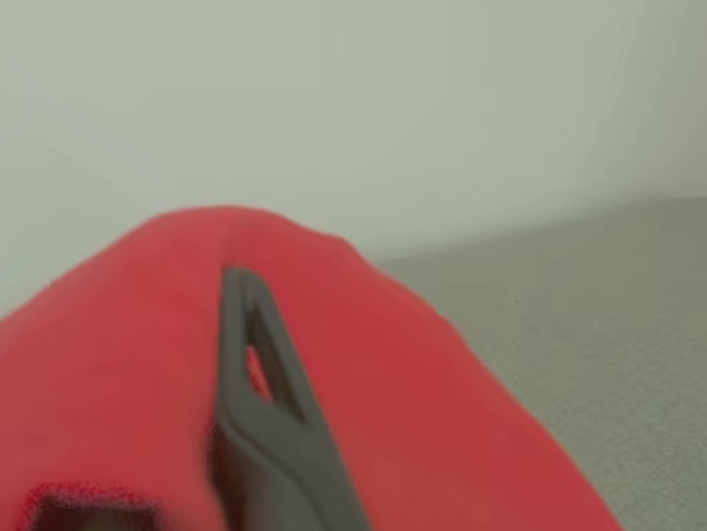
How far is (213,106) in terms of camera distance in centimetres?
52.5

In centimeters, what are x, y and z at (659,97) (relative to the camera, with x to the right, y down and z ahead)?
(24.7, -14.0, 77.6)

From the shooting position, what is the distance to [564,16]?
65.0 cm

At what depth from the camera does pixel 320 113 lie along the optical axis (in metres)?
0.576

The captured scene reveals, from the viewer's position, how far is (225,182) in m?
0.556

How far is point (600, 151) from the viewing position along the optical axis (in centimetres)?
77.0

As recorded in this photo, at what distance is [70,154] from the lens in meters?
0.485

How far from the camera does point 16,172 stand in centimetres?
46.7

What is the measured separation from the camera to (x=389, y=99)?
60.2 cm

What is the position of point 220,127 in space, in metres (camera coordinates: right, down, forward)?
(-0.083, -0.089, 0.536)

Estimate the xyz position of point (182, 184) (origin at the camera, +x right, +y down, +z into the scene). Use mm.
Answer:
(-109, -53, 539)

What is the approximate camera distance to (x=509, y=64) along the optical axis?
0.647m

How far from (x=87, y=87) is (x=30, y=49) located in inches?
1.67
